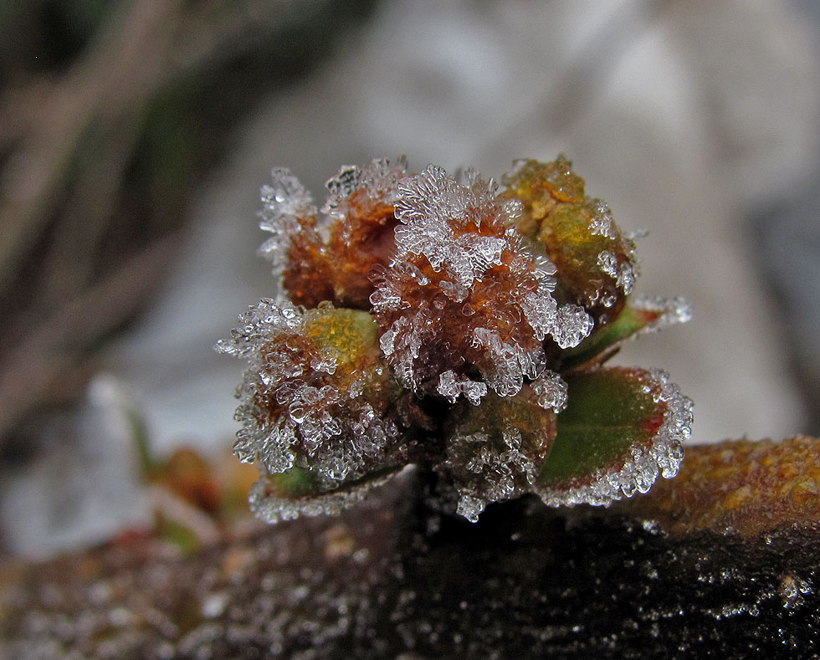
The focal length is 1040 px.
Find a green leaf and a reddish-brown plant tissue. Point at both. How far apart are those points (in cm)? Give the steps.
Green leaf: pixel (614, 436), depth ≈ 3.4 cm
Reddish-brown plant tissue: pixel (448, 344), depth ≈ 3.3 cm
Gap in the image plane ≈ 0.6 cm
Depth gap = 3.4 - 3.3 = 0.1 cm
Distance = √(gap in the image plane² + depth gap²) = √(0.6² + 0.1²) = 0.6 cm
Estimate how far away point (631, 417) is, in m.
0.034
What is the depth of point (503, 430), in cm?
3.3
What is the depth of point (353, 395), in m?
0.033
